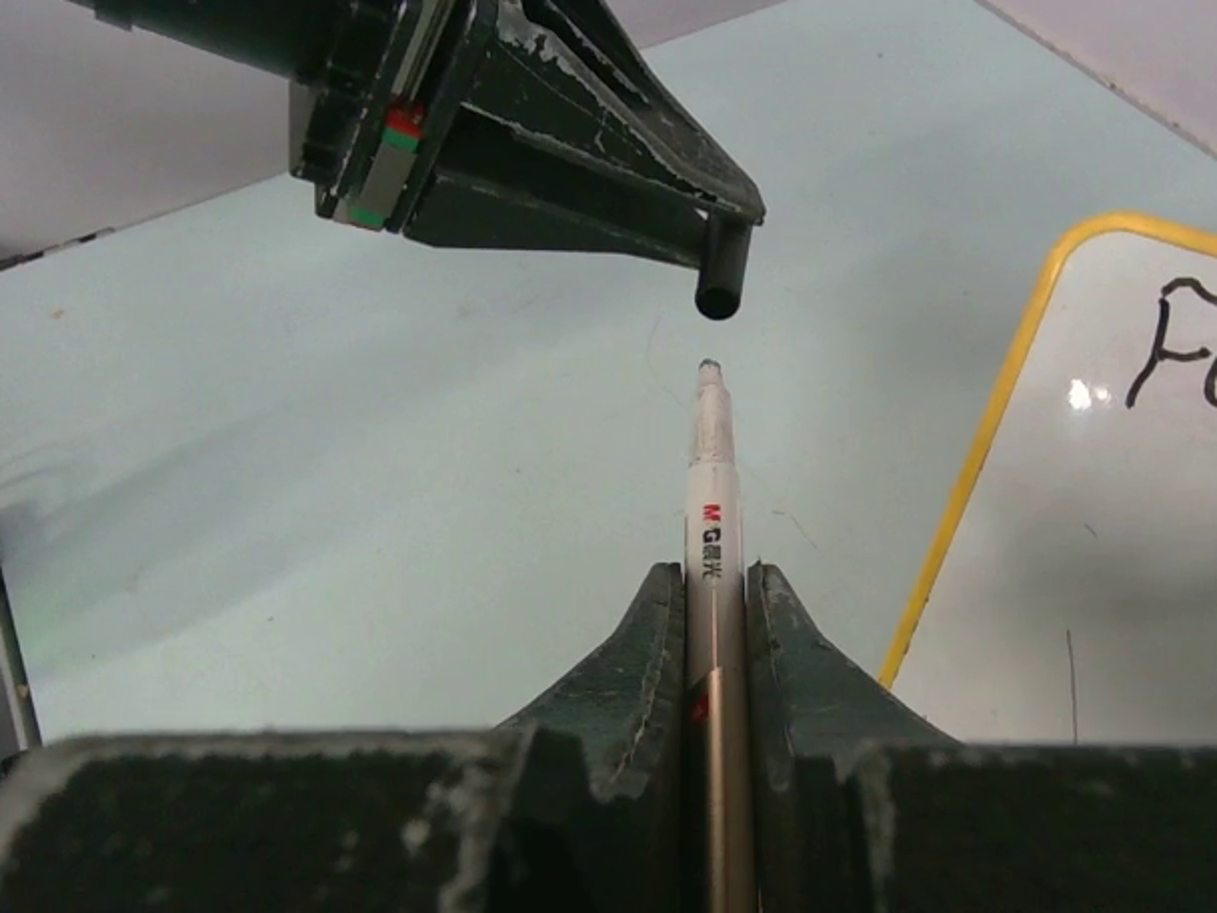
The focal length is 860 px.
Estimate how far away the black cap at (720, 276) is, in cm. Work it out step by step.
Physical span ~ 2.6 cm
Edge pixels: (714, 318), (730, 220)
Span in the image = sqrt((730 - 714)**2 + (318 - 220)**2) = 99 px
Depth = focal length * physical span / span in the image = 860 * 2.6 / 99 = 22.6 cm
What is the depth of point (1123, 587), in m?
0.274
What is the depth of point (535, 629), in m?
0.368
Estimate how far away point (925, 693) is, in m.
0.304
